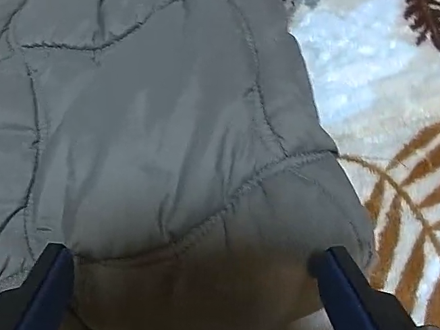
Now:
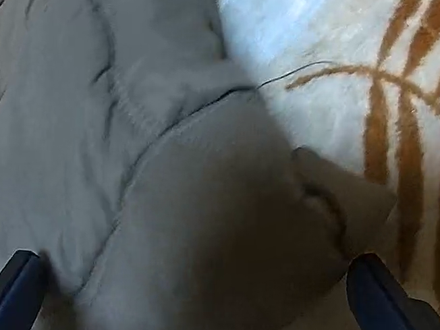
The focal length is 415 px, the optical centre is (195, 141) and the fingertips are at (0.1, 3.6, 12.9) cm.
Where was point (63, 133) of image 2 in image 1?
[191, 116]
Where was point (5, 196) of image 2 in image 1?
[91, 139]
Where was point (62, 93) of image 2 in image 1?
[199, 84]
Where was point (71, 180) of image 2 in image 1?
[196, 160]
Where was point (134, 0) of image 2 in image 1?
[274, 43]
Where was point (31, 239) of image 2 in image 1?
[120, 188]
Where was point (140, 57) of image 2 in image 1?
[282, 95]
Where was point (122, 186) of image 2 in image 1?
[242, 182]
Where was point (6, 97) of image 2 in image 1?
[112, 52]
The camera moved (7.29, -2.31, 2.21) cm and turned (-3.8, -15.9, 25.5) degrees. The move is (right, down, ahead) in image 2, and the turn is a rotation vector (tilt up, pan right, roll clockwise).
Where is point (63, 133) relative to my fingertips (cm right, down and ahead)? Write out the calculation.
Match in image 1: (191, 116)
Lens distortion: small
Corrected for the turn = (191, 116) rotated by (3.8, 15.9, -25.5) degrees = (288, 66)
Disparity in x = 288 - 63 = 225 px
Pixels from centre = 288 - 195 = 93 px
Depth = (focal length * move right - pixels from centre * move ahead) / disparity = (415 * 7.29 - 93 * 2.21) / 225 = (3025.35 - 205.53) / 225 = 2819.82 / 225 = 12.5 cm
Right of the camera = (x - centre x) * depth / focal length = (63 - 195) * 12.5 / 415 = -4.0 cm
Down from the camera = (y - centre y) * depth / focal length = (133 - 141) * 12.5 / 415 = -0.2 cm
From the fingertips = (right, down, depth) - fingertips = (-4.0, -0.2, 12.5) - (0.1, 3.6, 12.9) = (-4.1, -3.8, -0.4) cm
Between the fingers? no
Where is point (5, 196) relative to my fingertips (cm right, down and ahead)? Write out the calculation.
Match in image 1: (91, 139)
Lens distortion: too large to triangulate
Estimated depth ≈ 13.8 cm
Right of the camera ≈ -6.9 cm
Down from the camera ≈ 2.0 cm
From the fingertips = (right, down, depth) - fingertips = (-6.9, 2.0, 13.8) - (0.1, 3.6, 12.9) = (-7.0, -1.6, 0.9) cm
Between the fingers? no
